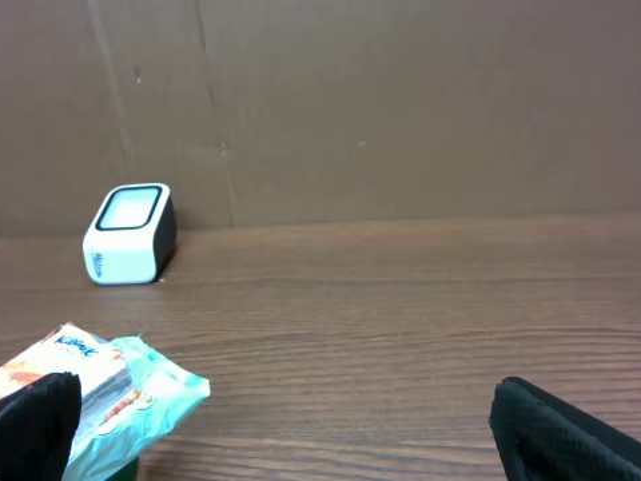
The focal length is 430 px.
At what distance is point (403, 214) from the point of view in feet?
2.04

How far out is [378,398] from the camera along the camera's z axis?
0.33 meters

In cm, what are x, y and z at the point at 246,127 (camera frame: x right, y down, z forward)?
(-10.1, -15.3, 58.0)

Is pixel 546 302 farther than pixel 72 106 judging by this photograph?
No

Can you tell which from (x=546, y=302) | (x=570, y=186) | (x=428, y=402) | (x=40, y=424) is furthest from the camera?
(x=570, y=186)

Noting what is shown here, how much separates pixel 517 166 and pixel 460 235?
0.12 metres

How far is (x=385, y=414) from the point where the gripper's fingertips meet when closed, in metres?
0.24

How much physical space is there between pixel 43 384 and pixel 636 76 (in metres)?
0.66

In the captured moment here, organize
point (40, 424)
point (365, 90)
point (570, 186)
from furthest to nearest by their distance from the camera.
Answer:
point (570, 186), point (365, 90), point (40, 424)

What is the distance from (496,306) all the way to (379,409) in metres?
0.17

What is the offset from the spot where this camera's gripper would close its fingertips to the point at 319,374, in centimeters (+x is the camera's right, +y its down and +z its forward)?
(0.7, 7.5, 25.9)

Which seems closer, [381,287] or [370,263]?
[381,287]

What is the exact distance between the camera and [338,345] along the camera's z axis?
1.265 feet

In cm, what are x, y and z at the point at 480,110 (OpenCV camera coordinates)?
(19.9, -16.3, 55.7)

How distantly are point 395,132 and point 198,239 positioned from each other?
1.012ft

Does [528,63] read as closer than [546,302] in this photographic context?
No

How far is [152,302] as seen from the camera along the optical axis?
0.47m

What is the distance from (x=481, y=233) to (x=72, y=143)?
579mm

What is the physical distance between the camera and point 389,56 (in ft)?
1.76

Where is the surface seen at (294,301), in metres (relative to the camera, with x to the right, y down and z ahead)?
(-0.028, 0.063, 0.452)

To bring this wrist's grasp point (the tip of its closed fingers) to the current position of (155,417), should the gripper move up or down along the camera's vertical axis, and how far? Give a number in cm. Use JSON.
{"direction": "down", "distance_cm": 4.7}

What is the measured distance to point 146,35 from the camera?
53.5 cm

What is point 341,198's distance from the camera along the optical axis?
0.61 metres

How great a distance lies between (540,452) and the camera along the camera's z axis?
0.267 feet

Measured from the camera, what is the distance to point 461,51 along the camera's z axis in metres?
0.53

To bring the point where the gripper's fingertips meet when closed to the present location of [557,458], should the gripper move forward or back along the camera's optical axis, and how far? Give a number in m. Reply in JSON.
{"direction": "back", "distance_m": 0.018}

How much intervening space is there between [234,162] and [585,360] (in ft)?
1.50
